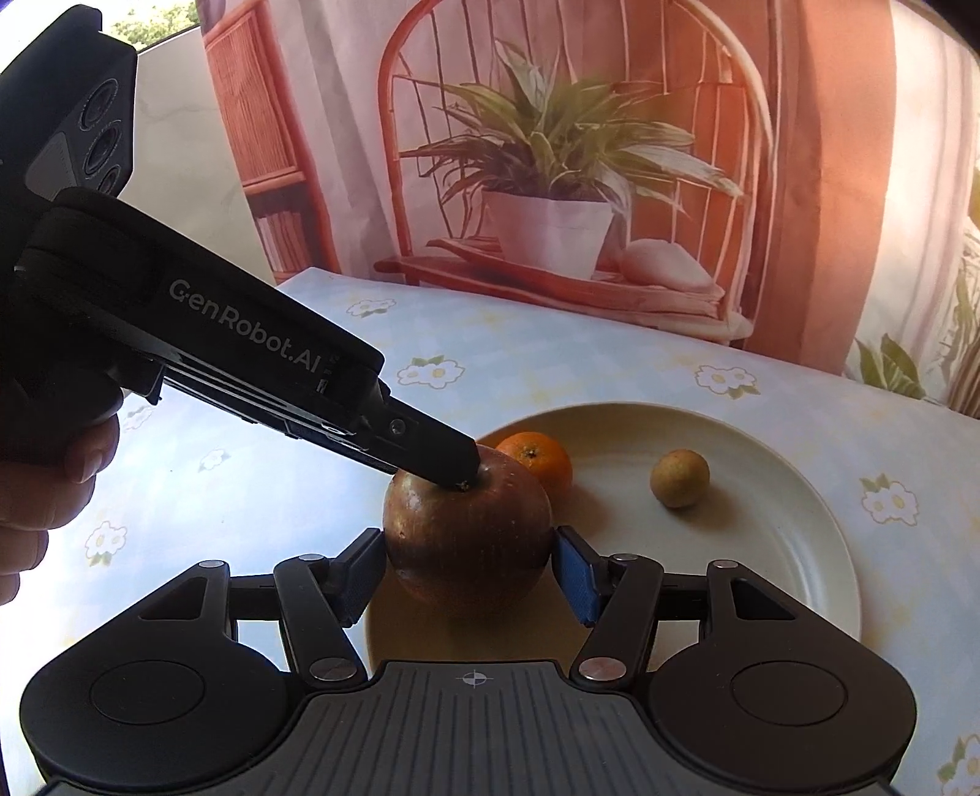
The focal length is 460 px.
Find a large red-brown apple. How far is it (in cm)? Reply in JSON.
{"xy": [467, 554], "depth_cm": 12.5}
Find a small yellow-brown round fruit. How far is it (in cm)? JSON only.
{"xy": [682, 476], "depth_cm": 18.6}
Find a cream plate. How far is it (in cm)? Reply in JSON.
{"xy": [760, 515], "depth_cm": 17.6}
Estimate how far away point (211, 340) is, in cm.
7.4
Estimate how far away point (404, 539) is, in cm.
13.0
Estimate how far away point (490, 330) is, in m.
0.346
